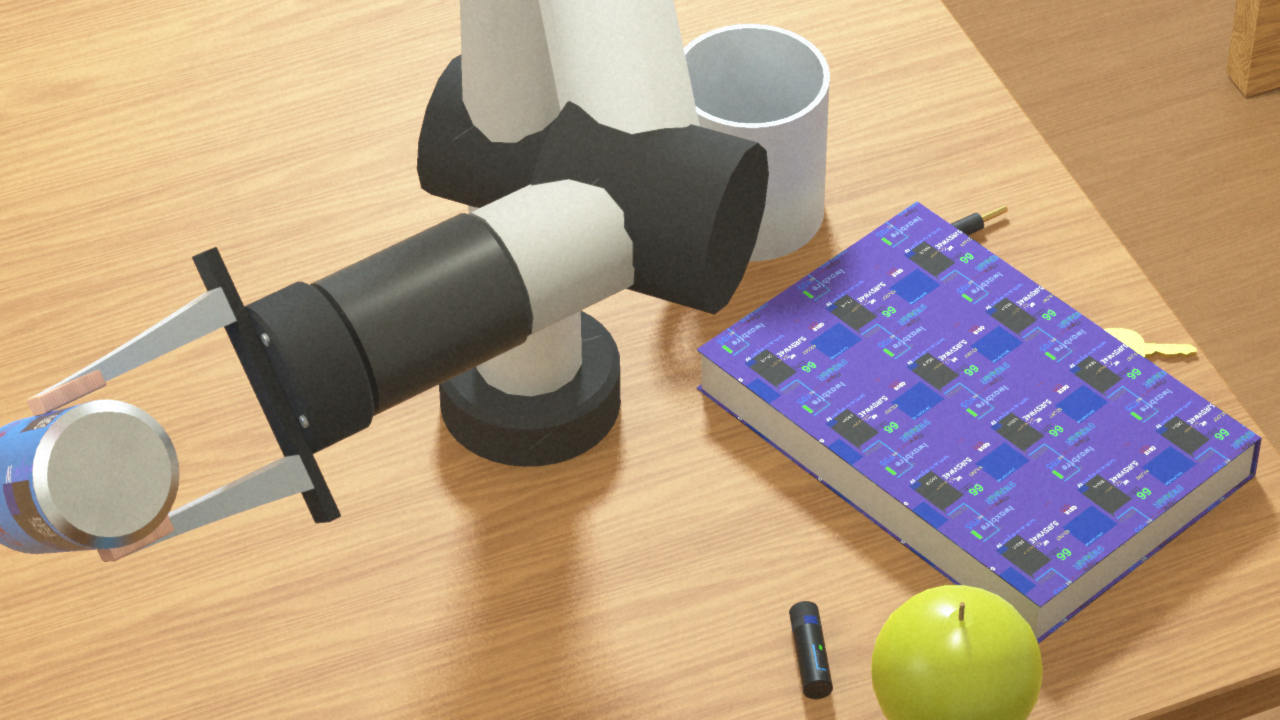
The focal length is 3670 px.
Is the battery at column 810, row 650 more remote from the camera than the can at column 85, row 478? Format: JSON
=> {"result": true}
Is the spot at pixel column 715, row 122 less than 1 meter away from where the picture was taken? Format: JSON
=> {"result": false}
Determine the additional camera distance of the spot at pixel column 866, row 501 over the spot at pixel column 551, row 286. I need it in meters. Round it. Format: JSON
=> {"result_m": 0.4}
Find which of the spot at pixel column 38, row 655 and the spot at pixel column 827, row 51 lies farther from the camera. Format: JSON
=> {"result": "spot at pixel column 827, row 51"}
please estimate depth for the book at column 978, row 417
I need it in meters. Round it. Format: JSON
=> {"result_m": 1.8}
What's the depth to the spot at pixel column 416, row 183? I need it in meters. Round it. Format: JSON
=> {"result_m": 2.0}
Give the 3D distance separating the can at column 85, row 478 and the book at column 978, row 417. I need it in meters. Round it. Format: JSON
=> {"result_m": 0.6}
